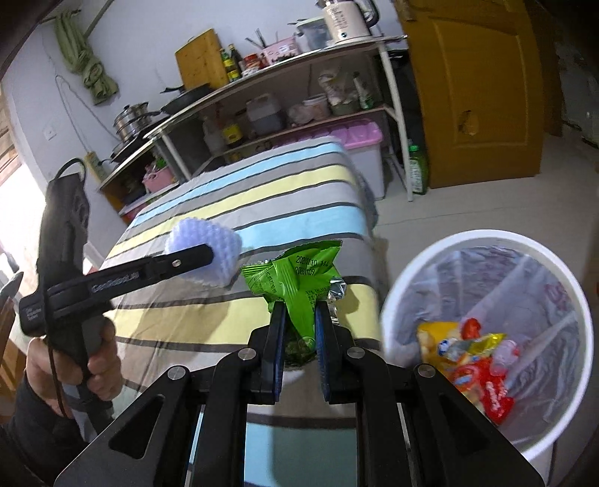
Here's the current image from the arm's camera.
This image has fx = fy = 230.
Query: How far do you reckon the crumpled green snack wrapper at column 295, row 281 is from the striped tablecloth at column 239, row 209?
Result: 226 mm
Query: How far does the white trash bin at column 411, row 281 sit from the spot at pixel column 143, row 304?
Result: 316 mm
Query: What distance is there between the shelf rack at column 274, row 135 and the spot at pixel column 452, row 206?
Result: 929 mm
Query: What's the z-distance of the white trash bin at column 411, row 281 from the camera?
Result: 199 mm
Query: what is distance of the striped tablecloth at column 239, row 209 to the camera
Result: 317 mm
